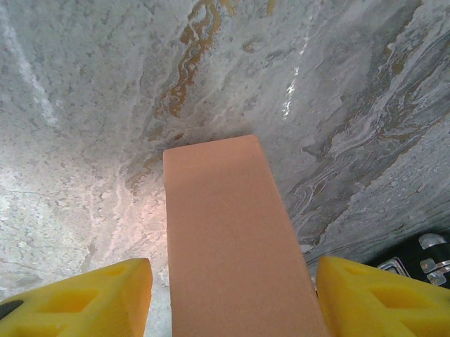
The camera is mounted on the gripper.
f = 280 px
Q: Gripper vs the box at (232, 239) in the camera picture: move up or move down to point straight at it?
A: up
